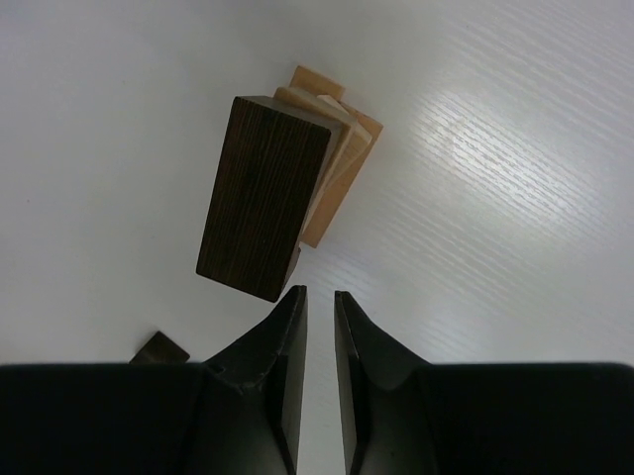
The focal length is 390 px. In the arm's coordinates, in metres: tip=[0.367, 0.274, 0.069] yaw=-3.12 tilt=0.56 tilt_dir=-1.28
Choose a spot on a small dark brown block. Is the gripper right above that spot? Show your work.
Small dark brown block: pixel (159, 350)
Where the gripper would land: (342, 235)
Gap right in the image ≈ -0.128 m
Gap up in the image ≈ -0.089 m
Image right, in the arm's axes = (cos(yaw), sin(yaw)) = (cos(-3.12), sin(-3.12)) = (-1.000, -0.022)
Image up, in the arm's axes = (-sin(yaw), cos(yaw)) = (0.022, -1.000)
Move = gap right × image right + gap up × image up = -0.128 × (-1.000, -0.022) + (-0.089) × (0.022, -1.000) = (0.126, 0.092) m
Goal = tip + move = (0.367, 0.274) + (0.126, 0.092) = (0.493, 0.366) m
Length of the move = √(0.126² + 0.092²) = 0.156 m
Lined up (within 0.02 m)? 0.156 ≥ 0.02, so no
